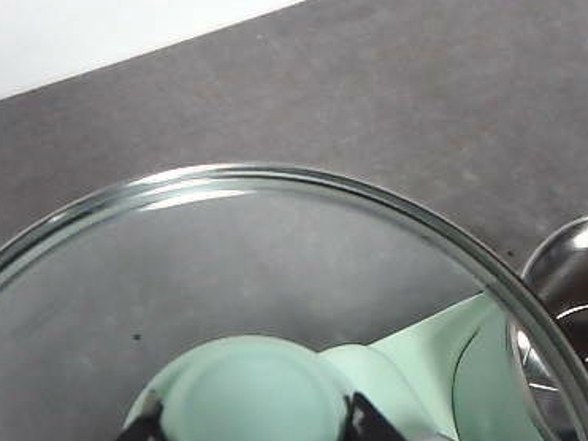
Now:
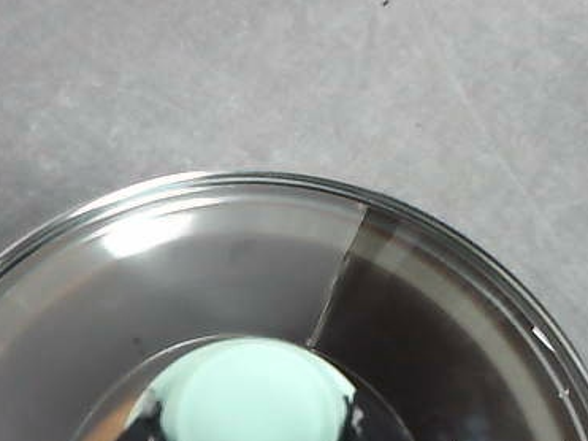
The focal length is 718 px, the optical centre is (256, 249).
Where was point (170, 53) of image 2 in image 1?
[565, 129]
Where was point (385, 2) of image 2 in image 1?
out of view
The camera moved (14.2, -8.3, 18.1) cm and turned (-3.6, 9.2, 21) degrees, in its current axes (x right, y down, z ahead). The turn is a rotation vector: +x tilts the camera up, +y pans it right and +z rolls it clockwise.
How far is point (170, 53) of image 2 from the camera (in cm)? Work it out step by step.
In image 1: (565, 129)
Lens distortion: small
Corrected for the turn = (565, 129) rotated by (3.6, -9.2, -21) degrees = (374, 10)
Shift in x = 374 − 170 = 204 px
Pixels from centre = 374 − 256 = 118 px
Depth = (focal length × move right − pixels from centre × move ahead) / shift = (718 × 14.2 − 118 × 18.1) / 204 = (10195.6 − 2135.8) / 204 = 8059.8 / 204 = 39.5 cm
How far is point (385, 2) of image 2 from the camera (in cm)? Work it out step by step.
In image 1: out of view, so can't triangulate
Depth ≈ 42.3 cm
